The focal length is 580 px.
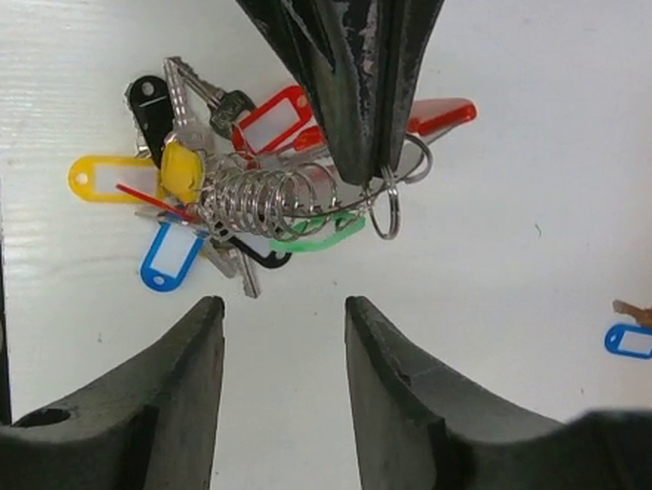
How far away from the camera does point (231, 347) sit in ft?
1.036

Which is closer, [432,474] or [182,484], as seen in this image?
[432,474]

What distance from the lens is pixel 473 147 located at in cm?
33.9

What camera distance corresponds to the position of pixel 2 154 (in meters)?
0.258

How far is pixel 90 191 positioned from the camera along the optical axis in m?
0.274

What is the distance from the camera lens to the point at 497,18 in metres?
0.327

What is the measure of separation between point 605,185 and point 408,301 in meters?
0.151

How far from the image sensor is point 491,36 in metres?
0.328

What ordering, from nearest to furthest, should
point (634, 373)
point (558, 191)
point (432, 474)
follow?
1. point (432, 474)
2. point (558, 191)
3. point (634, 373)

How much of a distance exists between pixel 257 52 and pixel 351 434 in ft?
0.745

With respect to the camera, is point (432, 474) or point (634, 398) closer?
point (432, 474)

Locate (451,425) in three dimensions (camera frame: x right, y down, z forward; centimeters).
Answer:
(1.5, 2.2, 7.2)

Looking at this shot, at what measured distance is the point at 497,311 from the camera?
0.370 metres

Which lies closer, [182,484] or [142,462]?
[142,462]

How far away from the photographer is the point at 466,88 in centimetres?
33.0

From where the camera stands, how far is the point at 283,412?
335 millimetres

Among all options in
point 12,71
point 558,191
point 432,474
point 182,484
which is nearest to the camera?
point 432,474

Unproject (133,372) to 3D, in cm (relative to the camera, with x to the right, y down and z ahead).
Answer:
(-3.1, 2.1, 9.2)

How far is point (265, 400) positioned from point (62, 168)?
167mm

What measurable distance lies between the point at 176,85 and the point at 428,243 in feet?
0.547

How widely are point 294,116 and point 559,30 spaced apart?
0.554ft

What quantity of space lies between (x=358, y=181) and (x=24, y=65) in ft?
0.626

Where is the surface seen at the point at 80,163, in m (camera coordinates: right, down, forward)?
(-0.118, -0.039, 0.270)
